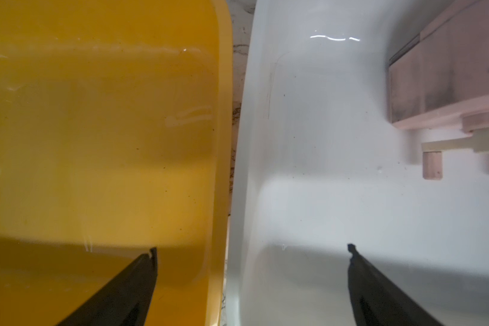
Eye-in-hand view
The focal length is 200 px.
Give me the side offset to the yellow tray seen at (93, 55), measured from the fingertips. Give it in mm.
139 millimeters to the left
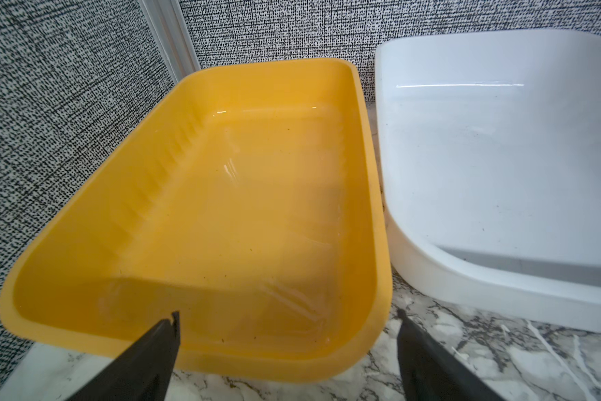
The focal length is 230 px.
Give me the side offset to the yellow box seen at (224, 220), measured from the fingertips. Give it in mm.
57 millimeters to the left
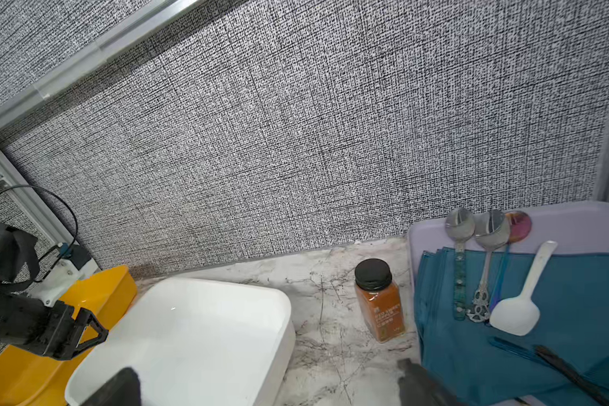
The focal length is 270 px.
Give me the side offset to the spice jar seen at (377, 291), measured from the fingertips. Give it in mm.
133 millimeters to the right
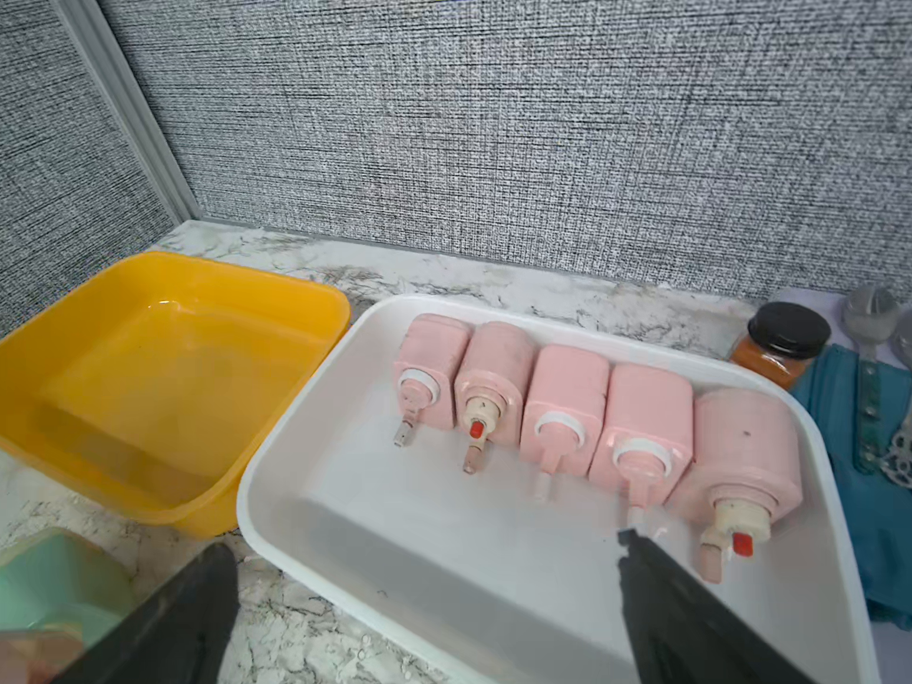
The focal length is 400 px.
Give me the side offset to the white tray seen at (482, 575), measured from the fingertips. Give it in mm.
39 millimeters to the right
